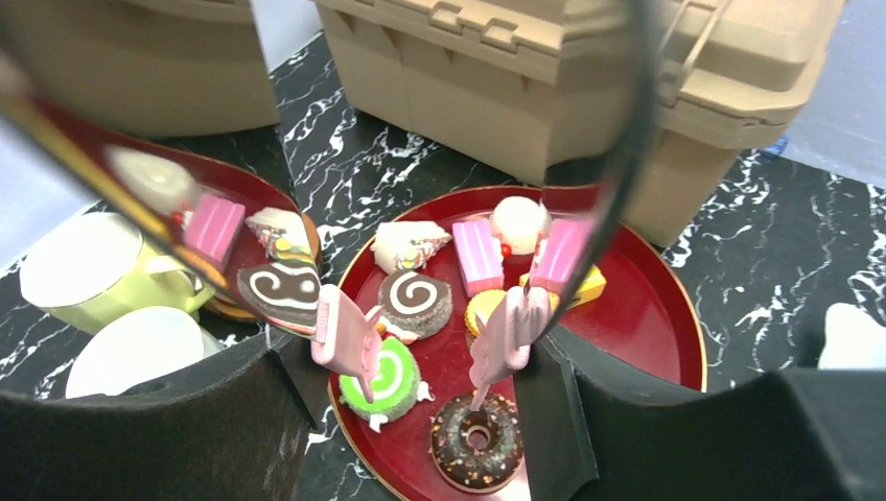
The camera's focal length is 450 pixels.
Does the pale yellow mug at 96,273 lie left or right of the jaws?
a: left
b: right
a: left

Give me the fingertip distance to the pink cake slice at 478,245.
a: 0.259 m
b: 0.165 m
a: 0.259 m

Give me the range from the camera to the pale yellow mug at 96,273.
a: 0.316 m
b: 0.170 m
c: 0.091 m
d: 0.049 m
a: 0.316 m

